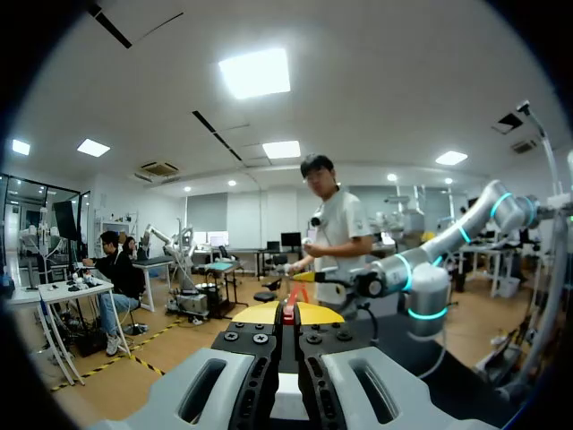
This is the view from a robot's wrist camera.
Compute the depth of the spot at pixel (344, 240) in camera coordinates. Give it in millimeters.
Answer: 938 mm
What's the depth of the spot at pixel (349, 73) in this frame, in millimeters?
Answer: 1381 mm
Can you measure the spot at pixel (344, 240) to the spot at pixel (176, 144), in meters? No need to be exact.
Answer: 2.91 m
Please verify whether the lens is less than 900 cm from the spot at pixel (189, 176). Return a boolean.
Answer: true
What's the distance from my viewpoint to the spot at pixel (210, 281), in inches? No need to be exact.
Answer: 156 in
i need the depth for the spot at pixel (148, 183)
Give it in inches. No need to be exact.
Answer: 154 in
